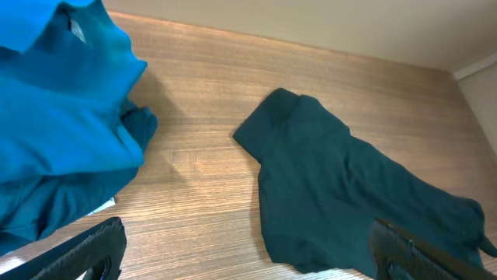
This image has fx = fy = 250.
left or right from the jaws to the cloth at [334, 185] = right
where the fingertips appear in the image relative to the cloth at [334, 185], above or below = below
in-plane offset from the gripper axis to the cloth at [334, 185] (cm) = 16.3 to the right, 21.6 down
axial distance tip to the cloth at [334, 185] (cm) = 32.4
